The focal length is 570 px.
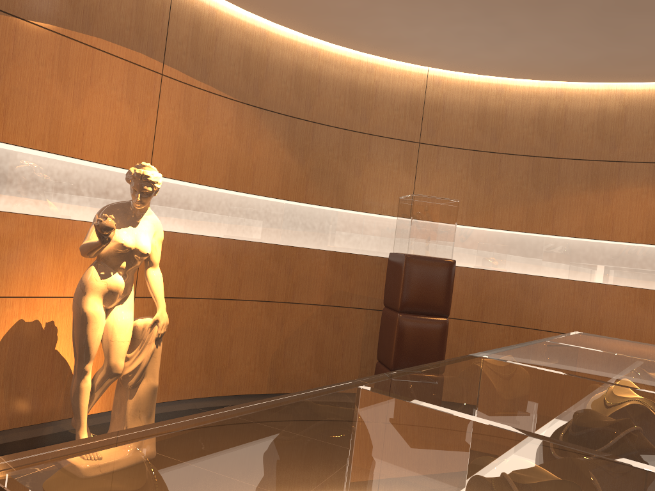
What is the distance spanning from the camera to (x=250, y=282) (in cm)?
494

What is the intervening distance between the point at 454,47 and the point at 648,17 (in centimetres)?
149

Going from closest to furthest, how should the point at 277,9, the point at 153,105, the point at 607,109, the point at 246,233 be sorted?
the point at 153,105, the point at 277,9, the point at 246,233, the point at 607,109

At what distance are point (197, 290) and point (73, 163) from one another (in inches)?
55.7

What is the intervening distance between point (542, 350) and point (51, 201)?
3126 mm

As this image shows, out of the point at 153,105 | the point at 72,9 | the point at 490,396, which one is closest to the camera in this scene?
the point at 490,396

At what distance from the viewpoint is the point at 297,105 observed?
5.10 m

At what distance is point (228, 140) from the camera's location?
471 cm

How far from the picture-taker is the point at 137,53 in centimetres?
402

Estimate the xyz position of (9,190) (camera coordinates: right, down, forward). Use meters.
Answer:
(-1.91, -0.33, 3.41)

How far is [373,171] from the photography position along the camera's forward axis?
544 cm

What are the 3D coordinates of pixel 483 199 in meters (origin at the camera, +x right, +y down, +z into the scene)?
(1.53, -0.45, 5.57)

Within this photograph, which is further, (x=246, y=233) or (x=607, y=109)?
(x=607, y=109)

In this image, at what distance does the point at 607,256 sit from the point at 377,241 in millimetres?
2144

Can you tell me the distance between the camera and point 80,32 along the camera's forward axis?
12.0 feet

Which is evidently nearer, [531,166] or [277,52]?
[277,52]

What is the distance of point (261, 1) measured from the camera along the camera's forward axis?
14.5ft

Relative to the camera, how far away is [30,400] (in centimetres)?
363

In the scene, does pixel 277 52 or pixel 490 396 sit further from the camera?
pixel 277 52

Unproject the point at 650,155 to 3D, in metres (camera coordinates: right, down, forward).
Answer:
(2.95, -0.82, 5.18)

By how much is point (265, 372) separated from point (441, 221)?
6.71 feet

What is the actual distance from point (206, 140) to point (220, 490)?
4.28 m

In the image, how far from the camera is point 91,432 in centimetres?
393
